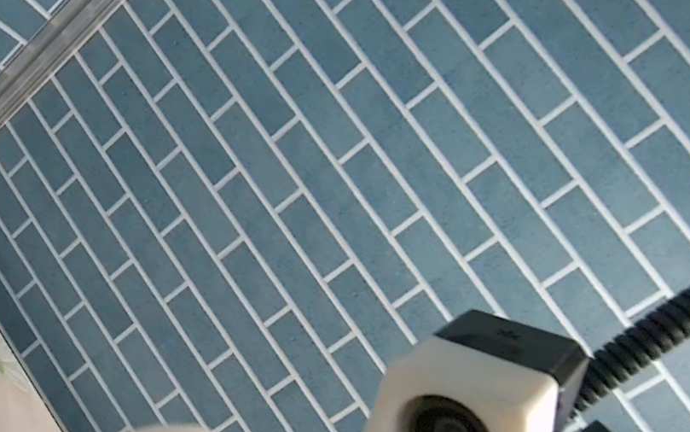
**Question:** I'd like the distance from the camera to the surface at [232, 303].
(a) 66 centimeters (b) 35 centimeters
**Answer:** a

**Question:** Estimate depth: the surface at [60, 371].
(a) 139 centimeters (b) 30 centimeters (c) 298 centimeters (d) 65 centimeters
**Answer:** d

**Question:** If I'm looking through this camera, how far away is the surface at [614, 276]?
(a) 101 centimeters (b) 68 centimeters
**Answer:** b

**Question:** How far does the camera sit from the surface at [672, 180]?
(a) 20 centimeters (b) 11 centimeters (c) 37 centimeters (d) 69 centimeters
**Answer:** d

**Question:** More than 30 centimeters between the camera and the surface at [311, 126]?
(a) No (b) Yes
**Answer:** b

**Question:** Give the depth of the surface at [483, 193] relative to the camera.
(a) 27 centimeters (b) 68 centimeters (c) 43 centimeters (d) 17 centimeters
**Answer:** b

